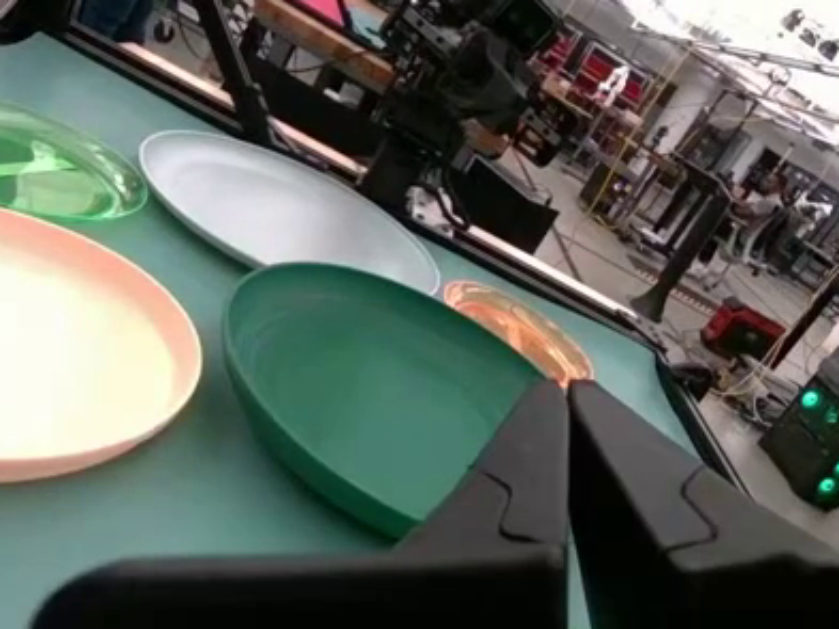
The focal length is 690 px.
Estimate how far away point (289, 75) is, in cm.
199.8
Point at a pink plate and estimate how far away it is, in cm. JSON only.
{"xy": [9, 346], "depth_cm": 31.1}
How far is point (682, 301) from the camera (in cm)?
509.5
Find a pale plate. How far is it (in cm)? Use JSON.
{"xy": [261, 203], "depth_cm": 60.2}
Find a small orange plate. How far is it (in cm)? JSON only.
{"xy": [568, 361], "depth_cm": 66.4}
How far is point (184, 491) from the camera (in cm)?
29.5
